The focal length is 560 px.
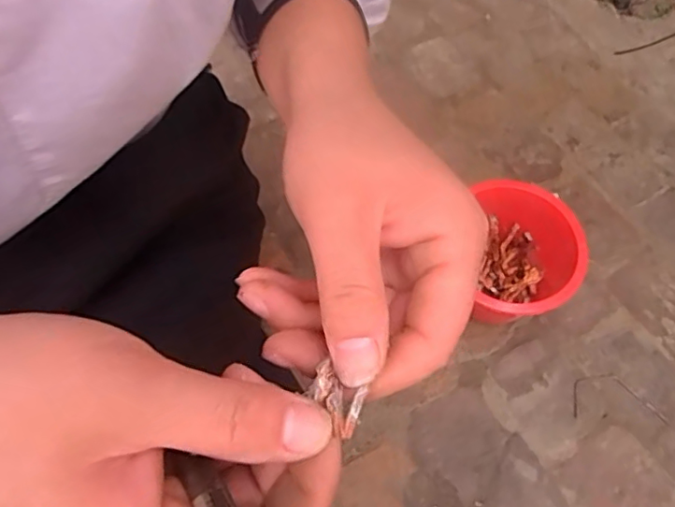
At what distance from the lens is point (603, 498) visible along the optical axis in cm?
62.8

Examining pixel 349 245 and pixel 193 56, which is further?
pixel 193 56

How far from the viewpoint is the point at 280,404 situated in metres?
0.174

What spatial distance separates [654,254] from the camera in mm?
795

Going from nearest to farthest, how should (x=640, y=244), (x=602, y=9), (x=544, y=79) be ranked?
1. (x=640, y=244)
2. (x=544, y=79)
3. (x=602, y=9)

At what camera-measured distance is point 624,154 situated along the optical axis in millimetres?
894

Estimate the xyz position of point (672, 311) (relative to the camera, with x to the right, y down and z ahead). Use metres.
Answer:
(0.480, 0.084, 0.743)

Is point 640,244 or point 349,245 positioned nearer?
point 349,245

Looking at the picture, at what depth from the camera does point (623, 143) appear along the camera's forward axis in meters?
0.906

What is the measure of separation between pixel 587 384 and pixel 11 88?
690 millimetres

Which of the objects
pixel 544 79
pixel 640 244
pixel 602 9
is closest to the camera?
pixel 640 244

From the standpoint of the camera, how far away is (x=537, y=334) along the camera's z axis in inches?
29.09

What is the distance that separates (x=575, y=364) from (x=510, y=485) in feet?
0.587

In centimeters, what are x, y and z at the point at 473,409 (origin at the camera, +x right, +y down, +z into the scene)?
(17.5, 19.6, 69.8)

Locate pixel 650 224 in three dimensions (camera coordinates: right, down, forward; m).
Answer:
(0.498, -0.046, 0.825)

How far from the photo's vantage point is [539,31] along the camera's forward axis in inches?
41.08

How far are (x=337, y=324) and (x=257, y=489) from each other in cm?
5.9

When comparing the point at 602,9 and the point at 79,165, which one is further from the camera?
the point at 602,9

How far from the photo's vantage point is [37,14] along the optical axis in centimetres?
20.9

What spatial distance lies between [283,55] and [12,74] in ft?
0.334

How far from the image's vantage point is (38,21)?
0.212 m

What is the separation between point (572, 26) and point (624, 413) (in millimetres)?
770

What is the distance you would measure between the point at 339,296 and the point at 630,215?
80.7cm
